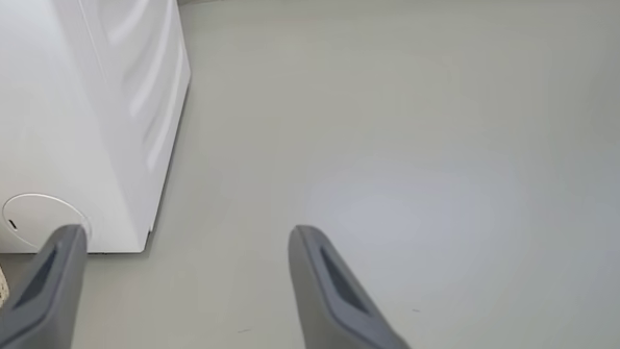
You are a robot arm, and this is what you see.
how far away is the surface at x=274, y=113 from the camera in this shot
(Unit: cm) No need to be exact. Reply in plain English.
Along the camera's viewing axis, the surface at x=274, y=113 is 81 centimeters out.

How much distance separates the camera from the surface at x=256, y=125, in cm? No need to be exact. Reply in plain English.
The surface at x=256, y=125 has a depth from the camera of 78 centimeters.

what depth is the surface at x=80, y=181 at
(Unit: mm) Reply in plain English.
The estimated depth of the surface at x=80, y=181 from the camera is 495 millimeters.

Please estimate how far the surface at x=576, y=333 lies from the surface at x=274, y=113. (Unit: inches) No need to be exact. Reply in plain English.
The surface at x=576, y=333 and the surface at x=274, y=113 sit about 18 inches from each other.

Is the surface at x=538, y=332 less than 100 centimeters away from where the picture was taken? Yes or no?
yes

